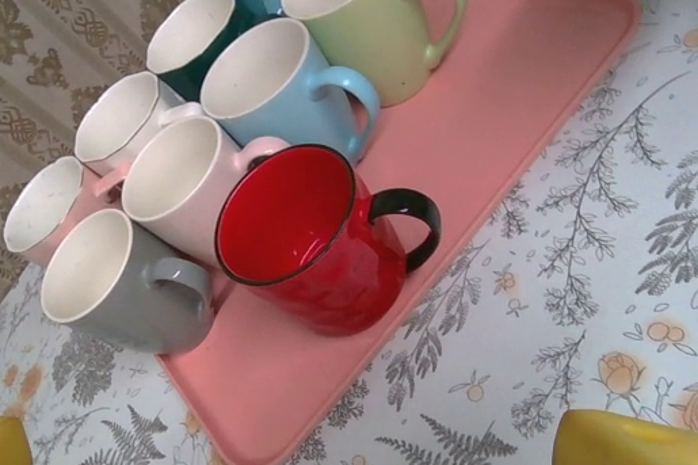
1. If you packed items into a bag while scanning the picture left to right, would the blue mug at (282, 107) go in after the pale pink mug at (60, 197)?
yes
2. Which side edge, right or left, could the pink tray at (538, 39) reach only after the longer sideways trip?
left
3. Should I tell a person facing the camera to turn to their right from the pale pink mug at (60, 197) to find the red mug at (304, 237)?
no
